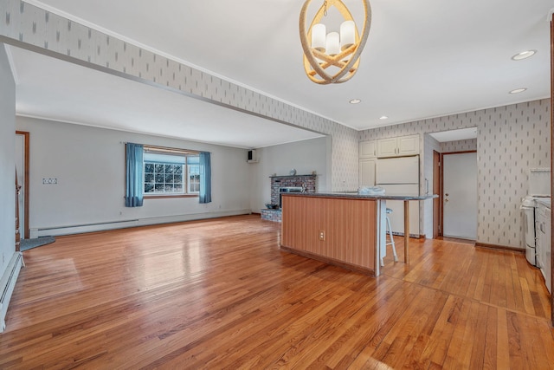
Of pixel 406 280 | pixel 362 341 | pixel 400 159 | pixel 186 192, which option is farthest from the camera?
pixel 186 192

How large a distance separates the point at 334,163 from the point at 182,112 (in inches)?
130

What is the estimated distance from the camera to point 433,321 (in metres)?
1.88

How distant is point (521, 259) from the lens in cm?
353

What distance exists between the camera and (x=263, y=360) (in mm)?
1472

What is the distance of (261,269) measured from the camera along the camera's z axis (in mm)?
3031

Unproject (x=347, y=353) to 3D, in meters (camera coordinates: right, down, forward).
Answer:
(0.46, 1.10, 1.53)

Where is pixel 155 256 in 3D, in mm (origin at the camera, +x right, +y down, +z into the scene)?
(-1873, 1106, 3607)

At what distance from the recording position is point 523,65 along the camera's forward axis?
9.19 ft

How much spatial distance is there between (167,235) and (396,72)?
5.19m

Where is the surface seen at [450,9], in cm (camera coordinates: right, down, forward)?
(143, -144, 193)

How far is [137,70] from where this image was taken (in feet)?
7.79

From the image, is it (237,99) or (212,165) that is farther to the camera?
(212,165)

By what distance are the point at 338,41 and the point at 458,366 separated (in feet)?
7.79

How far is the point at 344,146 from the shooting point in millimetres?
5480

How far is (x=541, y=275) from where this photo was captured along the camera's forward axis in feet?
9.31

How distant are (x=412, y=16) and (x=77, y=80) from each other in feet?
13.3

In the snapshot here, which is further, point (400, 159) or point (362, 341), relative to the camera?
point (400, 159)

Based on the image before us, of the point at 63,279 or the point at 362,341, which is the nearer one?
the point at 362,341

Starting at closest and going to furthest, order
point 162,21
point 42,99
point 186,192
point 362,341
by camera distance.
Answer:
point 362,341
point 162,21
point 42,99
point 186,192

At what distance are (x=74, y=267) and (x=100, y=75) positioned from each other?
2.55m

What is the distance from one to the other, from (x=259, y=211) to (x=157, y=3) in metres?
7.43

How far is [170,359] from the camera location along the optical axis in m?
1.47
